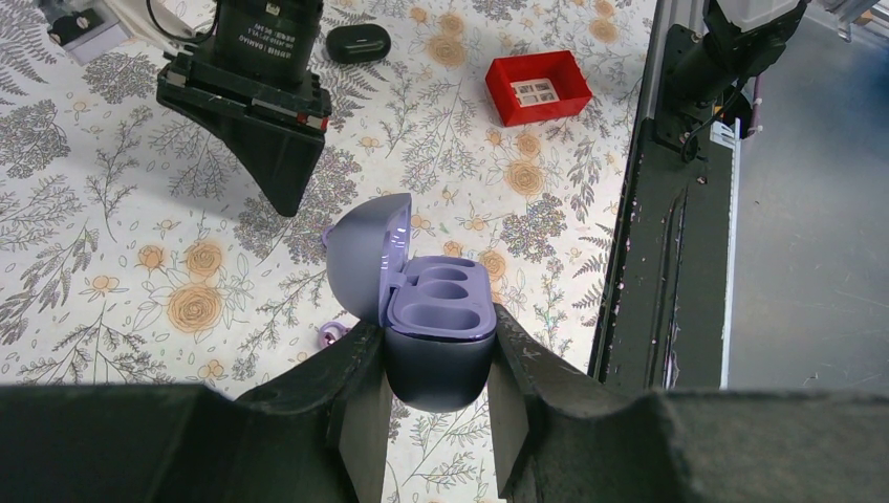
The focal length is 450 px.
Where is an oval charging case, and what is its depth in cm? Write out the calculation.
Pixel: (420, 296)
Opposite edges: (362, 204), (478, 394)
Apparent size = sqrt((478 - 362)^2 + (394 - 204)^2) = 223 px
Physical size: about 5.6 cm
Distance = focal length * physical size / apparent size = 450 * 5.6 / 223 = 11.3 cm
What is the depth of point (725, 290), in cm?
47.6
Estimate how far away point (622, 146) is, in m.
0.514
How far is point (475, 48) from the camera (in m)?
0.513
